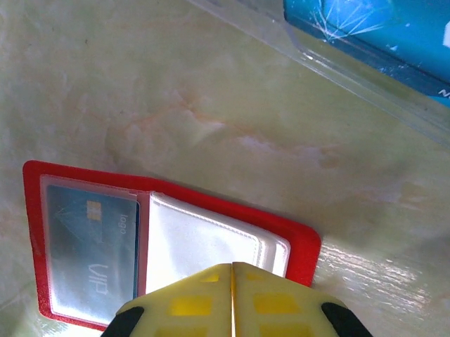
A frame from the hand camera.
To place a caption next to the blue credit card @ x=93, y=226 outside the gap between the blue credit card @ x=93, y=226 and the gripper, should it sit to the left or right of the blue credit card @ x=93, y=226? Left.
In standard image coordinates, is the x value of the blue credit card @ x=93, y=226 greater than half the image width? No.
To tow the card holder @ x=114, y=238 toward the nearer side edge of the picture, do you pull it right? No.
